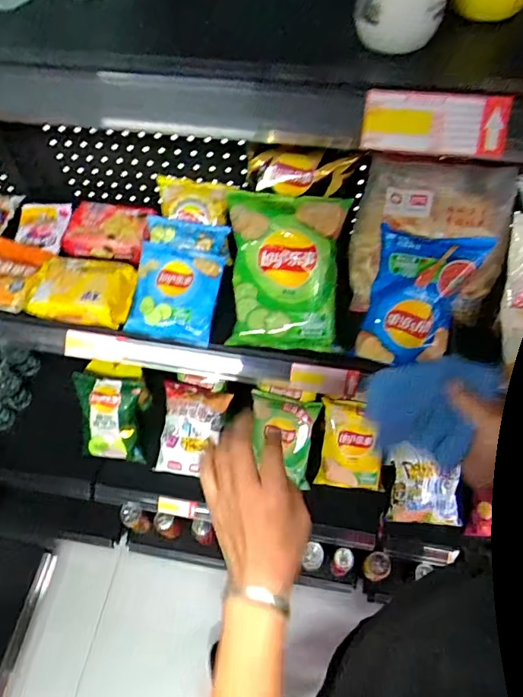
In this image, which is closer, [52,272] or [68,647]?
[52,272]

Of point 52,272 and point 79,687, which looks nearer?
point 52,272

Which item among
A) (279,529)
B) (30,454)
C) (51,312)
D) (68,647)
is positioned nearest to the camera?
(279,529)

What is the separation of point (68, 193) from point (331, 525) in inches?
34.87

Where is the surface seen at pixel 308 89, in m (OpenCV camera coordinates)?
(0.033, -0.183, 0.338)

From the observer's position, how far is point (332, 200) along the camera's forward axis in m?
0.655

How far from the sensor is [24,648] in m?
1.358

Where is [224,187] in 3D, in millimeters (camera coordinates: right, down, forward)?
(-58, -253, 756)

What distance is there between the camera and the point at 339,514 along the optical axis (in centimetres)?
111.2

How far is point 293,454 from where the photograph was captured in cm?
111.8

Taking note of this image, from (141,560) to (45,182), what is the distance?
3.554 feet

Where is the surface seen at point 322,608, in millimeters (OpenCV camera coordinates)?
(173, 735, 1357)

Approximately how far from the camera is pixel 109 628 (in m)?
1.403

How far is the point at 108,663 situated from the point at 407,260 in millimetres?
1409

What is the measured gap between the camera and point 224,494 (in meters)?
0.432

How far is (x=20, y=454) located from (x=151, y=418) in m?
0.339

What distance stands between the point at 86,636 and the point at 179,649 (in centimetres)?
27.2

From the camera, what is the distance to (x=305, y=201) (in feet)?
2.150

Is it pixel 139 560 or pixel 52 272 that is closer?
pixel 52 272

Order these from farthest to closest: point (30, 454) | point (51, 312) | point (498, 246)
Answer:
point (30, 454), point (51, 312), point (498, 246)

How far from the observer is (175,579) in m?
1.402

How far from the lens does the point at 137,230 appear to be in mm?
764

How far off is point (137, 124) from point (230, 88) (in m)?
0.082
